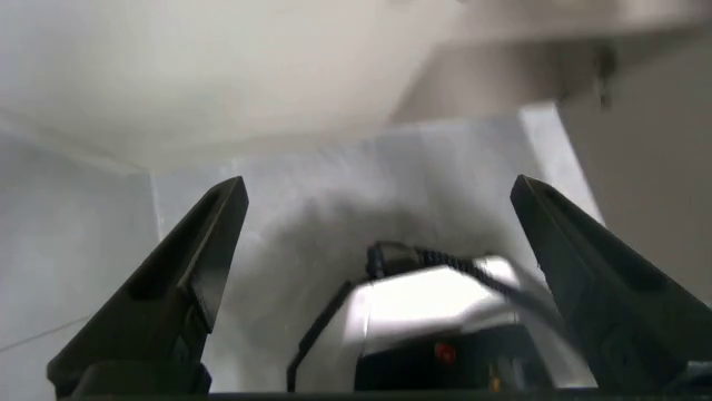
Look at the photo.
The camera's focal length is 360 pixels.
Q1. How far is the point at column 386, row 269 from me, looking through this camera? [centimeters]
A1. 53.2 centimeters.

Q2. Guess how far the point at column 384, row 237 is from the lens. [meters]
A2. 0.750 meters.

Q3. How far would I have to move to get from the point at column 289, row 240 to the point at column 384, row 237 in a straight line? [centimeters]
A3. 19.1 centimeters.

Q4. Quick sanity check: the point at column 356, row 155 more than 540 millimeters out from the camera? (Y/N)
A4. Y.

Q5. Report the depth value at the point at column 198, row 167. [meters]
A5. 0.679 meters.

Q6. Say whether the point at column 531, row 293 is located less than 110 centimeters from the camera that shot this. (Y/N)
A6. Y.

